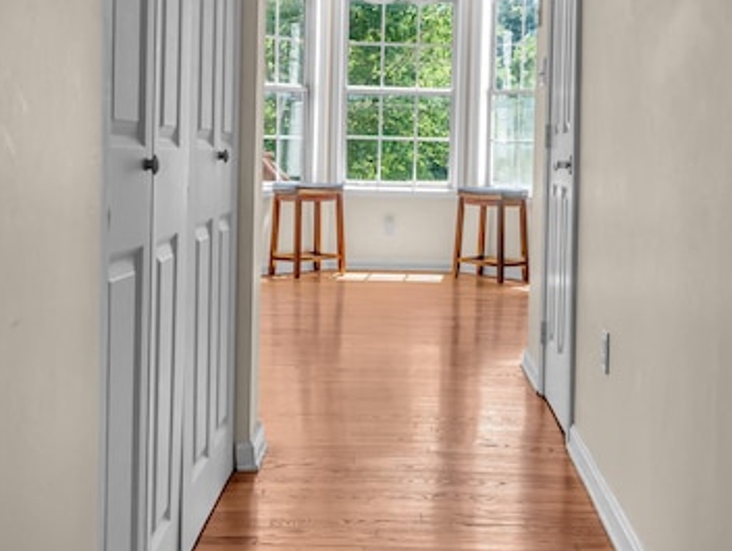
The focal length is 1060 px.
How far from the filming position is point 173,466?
2429mm

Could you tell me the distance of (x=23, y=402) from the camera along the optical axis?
1371 millimetres

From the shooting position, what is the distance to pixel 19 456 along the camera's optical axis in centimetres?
136

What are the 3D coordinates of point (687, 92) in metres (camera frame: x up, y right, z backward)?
(0.38, 0.66, -2.13)

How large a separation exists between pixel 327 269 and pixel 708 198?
6.82 metres

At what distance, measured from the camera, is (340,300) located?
700 cm

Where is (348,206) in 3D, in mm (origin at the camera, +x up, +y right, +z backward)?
(583, -147, -8970)

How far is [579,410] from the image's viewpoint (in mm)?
3477

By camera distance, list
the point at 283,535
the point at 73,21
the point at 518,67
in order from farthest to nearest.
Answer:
the point at 518,67 > the point at 283,535 > the point at 73,21

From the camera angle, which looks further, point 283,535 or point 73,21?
point 283,535

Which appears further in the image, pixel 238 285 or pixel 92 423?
pixel 238 285

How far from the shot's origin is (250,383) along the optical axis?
10.9 ft

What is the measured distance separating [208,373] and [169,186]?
0.75 meters

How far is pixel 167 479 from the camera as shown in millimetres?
2368

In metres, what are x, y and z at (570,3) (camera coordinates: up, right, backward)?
(1.00, 0.75, -3.82)

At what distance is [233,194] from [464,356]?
89.2 inches

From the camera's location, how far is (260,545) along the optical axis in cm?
271

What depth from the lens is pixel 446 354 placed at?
17.1 feet

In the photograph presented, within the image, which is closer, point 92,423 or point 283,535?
point 92,423

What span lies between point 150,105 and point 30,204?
0.70 metres

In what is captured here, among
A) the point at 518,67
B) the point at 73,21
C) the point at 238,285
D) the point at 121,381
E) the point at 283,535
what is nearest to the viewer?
the point at 73,21

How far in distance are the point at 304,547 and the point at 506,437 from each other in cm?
122

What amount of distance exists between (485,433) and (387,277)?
4585mm
